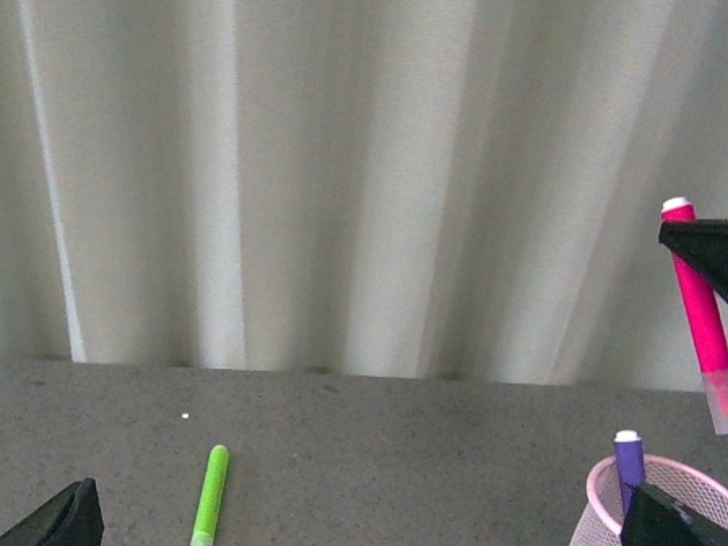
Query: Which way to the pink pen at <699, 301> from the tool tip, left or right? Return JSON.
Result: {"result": "right"}
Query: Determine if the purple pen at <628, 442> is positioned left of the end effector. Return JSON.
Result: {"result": false}
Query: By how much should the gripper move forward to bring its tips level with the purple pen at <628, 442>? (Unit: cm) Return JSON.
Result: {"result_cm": 23.2}
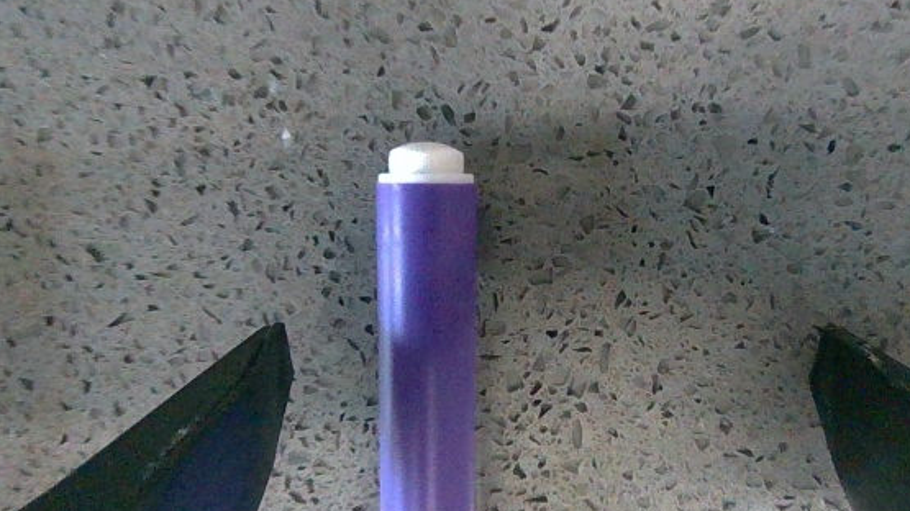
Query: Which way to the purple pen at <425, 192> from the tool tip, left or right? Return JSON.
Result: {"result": "left"}
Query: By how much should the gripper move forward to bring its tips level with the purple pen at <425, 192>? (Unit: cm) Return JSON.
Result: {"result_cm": 0.7}
